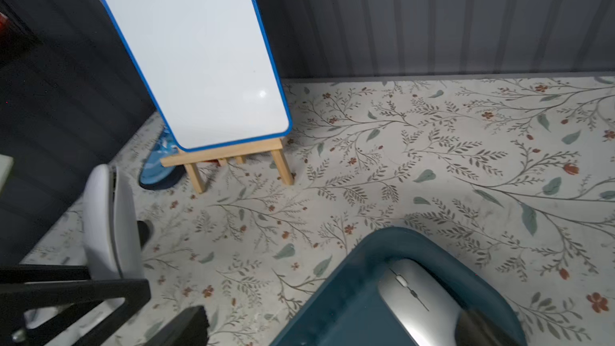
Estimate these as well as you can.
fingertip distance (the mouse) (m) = 0.216
